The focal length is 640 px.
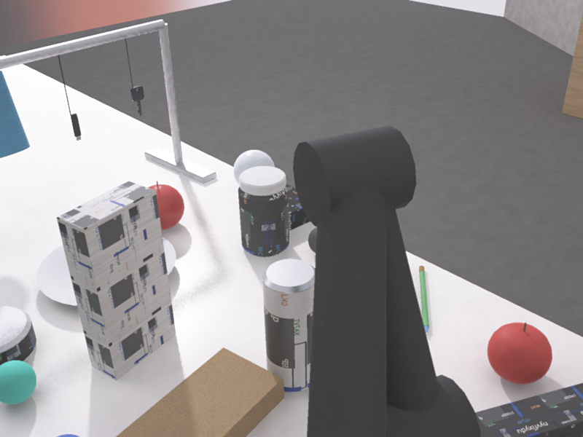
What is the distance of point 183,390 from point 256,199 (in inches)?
11.11

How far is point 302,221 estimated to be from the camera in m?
0.94

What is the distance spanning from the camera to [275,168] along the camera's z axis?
2.804ft

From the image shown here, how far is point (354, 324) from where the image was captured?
1.272ft

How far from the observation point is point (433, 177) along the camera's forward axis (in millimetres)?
2796

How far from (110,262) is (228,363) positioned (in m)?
0.16

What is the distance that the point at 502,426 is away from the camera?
565 millimetres

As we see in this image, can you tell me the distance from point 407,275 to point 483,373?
0.941ft

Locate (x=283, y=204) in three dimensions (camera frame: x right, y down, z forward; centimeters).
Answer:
(-1.1, -1.9, 83.6)

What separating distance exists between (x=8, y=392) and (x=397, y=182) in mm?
440

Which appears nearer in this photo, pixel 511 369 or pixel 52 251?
pixel 511 369

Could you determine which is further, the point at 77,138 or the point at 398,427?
the point at 77,138

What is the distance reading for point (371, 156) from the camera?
43.1cm

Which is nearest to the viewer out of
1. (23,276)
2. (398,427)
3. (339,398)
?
(339,398)

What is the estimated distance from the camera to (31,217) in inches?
38.39

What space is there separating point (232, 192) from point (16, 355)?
442mm

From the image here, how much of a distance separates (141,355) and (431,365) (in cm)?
36.4

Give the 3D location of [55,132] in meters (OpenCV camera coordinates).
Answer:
(-0.465, -0.170, 1.265)

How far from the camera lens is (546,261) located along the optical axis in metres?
2.22

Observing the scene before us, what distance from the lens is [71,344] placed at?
2.374 feet

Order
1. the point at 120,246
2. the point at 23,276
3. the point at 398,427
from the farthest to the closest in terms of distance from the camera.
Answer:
1. the point at 23,276
2. the point at 120,246
3. the point at 398,427

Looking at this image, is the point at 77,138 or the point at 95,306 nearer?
the point at 95,306

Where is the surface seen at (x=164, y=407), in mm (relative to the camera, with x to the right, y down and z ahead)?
(-120, 178, 603)
